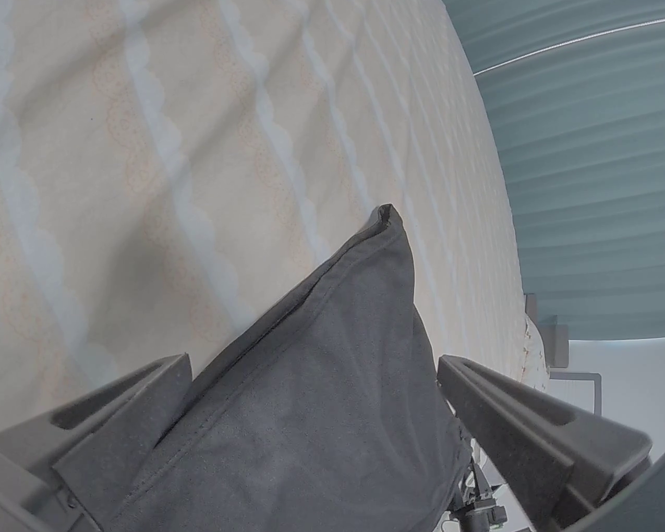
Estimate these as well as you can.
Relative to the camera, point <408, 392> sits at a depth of 28.5 centimetres.
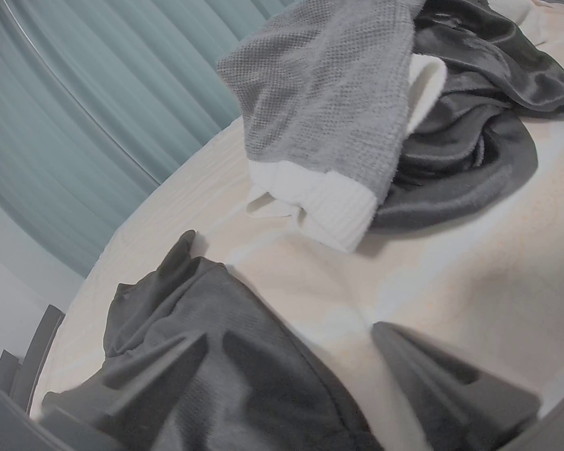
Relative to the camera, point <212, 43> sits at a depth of 91.1 centimetres.
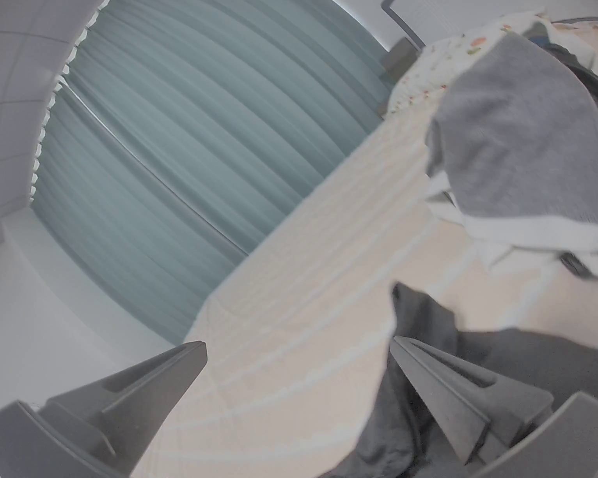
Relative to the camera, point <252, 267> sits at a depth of 91.5 centimetres.
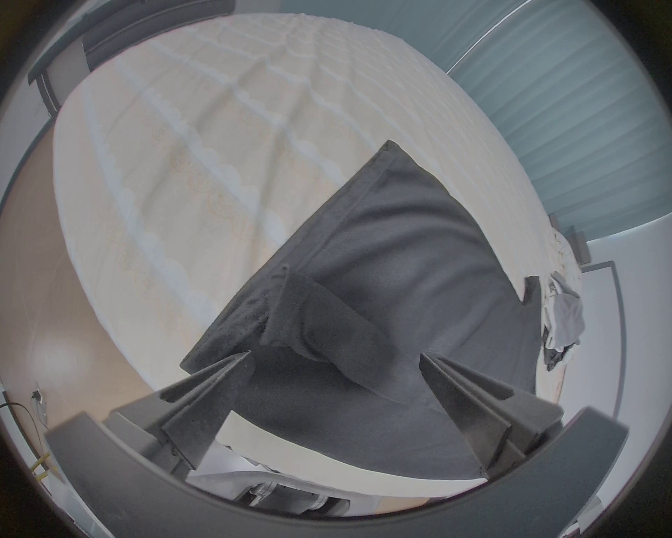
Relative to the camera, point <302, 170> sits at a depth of 14.5 centimetres.
